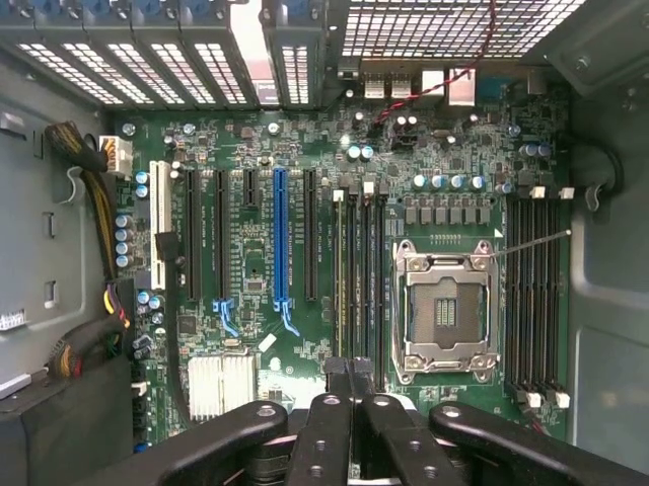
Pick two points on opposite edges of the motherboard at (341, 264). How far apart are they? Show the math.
Actual size ≈ 31.8 cm
Edge pixels: (121, 267), (568, 261)
Apparent size = √((568 − 121)² + (267 − 261)²) = 447 px
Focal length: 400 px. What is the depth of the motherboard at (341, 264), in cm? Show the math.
Distance from the camera = focal length × actual size ÷ apparent size = 400 × 31.8 ÷ 447 = 28.5 cm
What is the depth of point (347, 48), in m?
0.231
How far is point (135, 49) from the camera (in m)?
0.186
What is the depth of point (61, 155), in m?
0.229
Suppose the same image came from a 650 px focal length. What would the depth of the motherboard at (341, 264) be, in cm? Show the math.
Distance from the camera = focal length × actual size ÷ apparent size = 650 × 31.8 ÷ 447 = 46.2 cm
